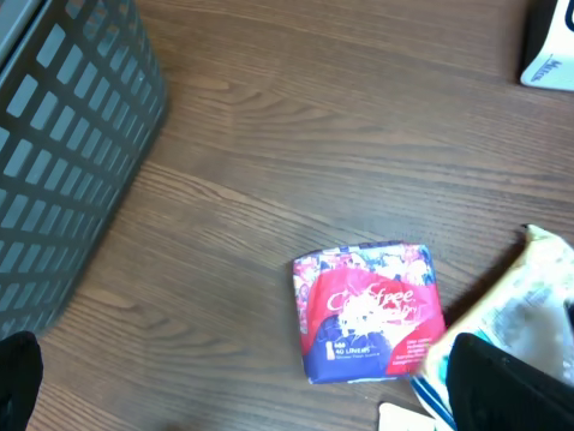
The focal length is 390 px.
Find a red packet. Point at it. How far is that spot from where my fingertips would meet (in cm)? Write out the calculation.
Where the fingertips would meet: at (233, 355), depth ≈ 9.5 cm
Red packet: at (369, 309), depth ≈ 35.3 cm
Forward = object depth − fingertip depth = 35.3 − 9.5 = 25.8 cm
Right of the fingertips ≈ 12.0 cm
Down from the fingertips ≈ 5.0 cm
Distance = √(forward² + right² + down²) = √(25.8² + 12.0² + 5.0²) = 28.9 cm
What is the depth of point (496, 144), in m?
0.42
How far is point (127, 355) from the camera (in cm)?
44.3
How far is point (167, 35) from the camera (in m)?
0.50
